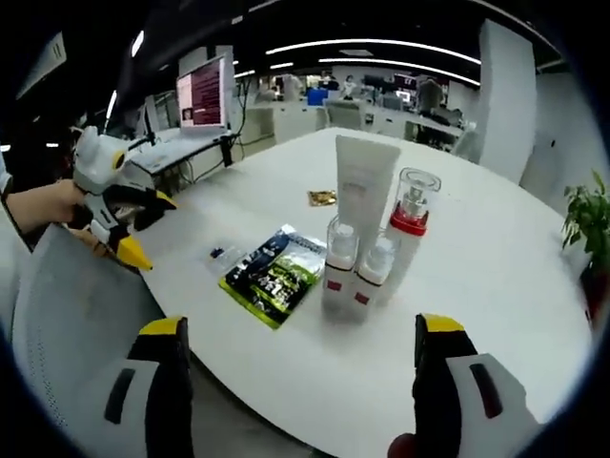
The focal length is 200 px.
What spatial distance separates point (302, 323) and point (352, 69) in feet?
19.465

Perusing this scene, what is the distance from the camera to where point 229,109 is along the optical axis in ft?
1.595

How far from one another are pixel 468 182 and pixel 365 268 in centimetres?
68.4

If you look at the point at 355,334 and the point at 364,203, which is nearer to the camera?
the point at 364,203

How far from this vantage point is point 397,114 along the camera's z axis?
2.146m

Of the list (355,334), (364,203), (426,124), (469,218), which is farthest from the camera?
(426,124)

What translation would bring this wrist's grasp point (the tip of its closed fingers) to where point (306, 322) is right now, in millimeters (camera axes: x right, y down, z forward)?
(-6, 57, 100)

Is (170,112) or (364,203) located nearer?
(364,203)

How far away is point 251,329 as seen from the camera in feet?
0.723

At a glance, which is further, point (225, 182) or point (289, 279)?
point (225, 182)

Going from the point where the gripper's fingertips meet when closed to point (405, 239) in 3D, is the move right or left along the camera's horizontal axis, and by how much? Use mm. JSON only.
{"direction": "right", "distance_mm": 85}

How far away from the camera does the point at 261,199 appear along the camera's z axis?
1.500ft

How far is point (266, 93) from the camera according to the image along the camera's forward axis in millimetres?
3491

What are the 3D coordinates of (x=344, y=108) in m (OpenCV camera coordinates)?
(0.437, -1.238, 1.758)

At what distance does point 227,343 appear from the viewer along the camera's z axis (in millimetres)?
204

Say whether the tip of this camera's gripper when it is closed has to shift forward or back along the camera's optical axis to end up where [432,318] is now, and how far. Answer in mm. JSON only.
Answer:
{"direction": "back", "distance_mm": 43}

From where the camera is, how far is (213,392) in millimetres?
157

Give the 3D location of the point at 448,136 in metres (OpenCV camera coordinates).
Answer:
(2.201, -1.394, 2.195)

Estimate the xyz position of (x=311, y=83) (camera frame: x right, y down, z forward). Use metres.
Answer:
(0.258, -3.961, 4.422)

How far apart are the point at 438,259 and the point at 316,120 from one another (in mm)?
2536

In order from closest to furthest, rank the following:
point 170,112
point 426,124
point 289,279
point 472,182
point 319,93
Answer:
point 289,279
point 472,182
point 426,124
point 319,93
point 170,112

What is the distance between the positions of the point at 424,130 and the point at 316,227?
315.4 cm

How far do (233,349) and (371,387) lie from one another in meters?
0.161

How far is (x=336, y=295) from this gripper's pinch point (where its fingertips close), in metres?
0.093

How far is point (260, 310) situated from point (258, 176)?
42.5 centimetres

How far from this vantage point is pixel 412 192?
0.153 metres

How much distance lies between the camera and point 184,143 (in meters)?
0.501
